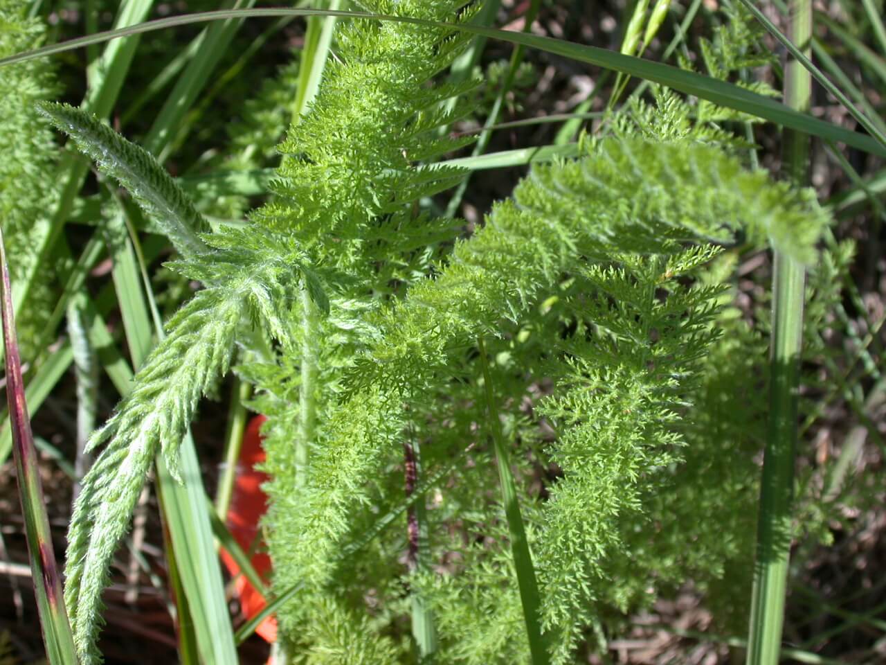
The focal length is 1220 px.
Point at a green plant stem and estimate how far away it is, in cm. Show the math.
Location: (307, 388)
Edge pixels: (302, 485), (306, 288)
Apparent size = √((306 − 302)² + (485 − 288)²) = 197 px
Actual size ≈ 3.9 cm
Depth = focal length × actual size ÷ apparent size = 1220 × 3.9 ÷ 197 = 24.2 cm
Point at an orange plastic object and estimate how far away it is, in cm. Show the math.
Location: (248, 526)
Edge pixels: (250, 421), (259, 634)
Apparent size = √((259 − 250)² + (634 − 421)²) = 213 px
Actual size ≈ 5.7 cm
Depth = focal length × actual size ÷ apparent size = 1220 × 5.7 ÷ 213 = 32.6 cm
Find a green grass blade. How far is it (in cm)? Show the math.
Location: (232, 446)
Edge pixels: (216, 537), (243, 382)
Apparent size = √((243 − 216)² + (537 − 382)²) = 157 px
Actual size ≈ 4.1 cm
Depth = focal length × actual size ÷ apparent size = 1220 × 4.1 ÷ 157 = 31.9 cm
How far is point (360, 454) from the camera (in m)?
0.237
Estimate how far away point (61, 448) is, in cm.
35.7
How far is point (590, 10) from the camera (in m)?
0.377
